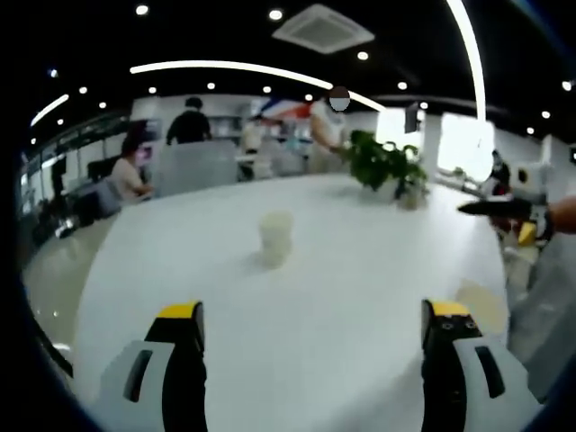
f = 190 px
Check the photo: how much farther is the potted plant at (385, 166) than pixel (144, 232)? It's 28.9 centimeters deeper.
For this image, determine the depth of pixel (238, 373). Somewhere near 15.2 centimeters.
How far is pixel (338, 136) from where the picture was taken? Its depth is about 155.2 centimeters.
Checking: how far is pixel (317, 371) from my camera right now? About 16.5 centimeters from the camera.
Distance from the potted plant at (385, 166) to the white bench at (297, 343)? Just about 70.4 centimeters.
